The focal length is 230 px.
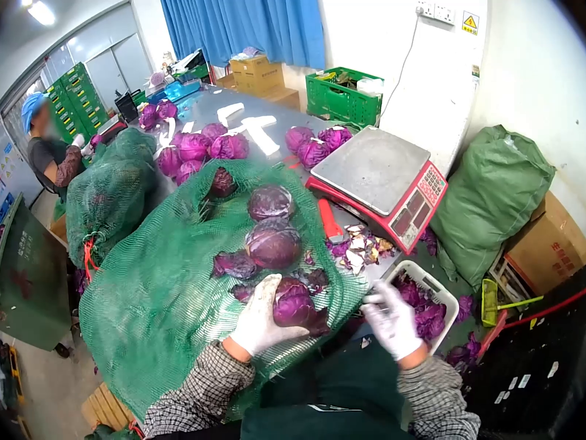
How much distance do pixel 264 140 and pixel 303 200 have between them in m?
0.407

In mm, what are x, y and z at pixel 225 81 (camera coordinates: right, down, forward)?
(-813, -1697, 2289)

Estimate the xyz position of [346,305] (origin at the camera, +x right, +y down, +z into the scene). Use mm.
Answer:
(114, 180, 440)

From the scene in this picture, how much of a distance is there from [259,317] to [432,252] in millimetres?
1414

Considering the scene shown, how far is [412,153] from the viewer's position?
1.787 feet

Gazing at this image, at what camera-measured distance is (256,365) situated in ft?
1.257

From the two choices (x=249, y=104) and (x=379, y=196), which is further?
(x=249, y=104)

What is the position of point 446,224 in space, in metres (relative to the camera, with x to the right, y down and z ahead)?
(0.931, 0.026, 1.133)

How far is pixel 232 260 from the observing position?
533 millimetres

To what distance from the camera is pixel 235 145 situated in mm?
675

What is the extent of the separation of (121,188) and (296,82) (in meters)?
2.043

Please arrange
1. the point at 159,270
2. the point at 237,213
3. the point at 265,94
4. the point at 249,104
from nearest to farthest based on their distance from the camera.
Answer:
the point at 159,270 < the point at 237,213 < the point at 249,104 < the point at 265,94

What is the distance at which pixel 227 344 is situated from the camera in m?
0.313

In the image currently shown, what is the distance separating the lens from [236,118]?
3.278 ft

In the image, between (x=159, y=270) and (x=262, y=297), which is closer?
(x=262, y=297)

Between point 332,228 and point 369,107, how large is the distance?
3.243 feet

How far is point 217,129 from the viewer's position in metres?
0.744

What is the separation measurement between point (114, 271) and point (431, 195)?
829 millimetres

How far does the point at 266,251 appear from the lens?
0.449m

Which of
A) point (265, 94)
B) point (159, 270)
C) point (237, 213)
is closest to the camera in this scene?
point (159, 270)

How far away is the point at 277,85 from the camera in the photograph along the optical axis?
2.015m

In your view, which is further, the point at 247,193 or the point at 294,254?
the point at 247,193

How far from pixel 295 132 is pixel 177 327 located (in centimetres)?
65.3
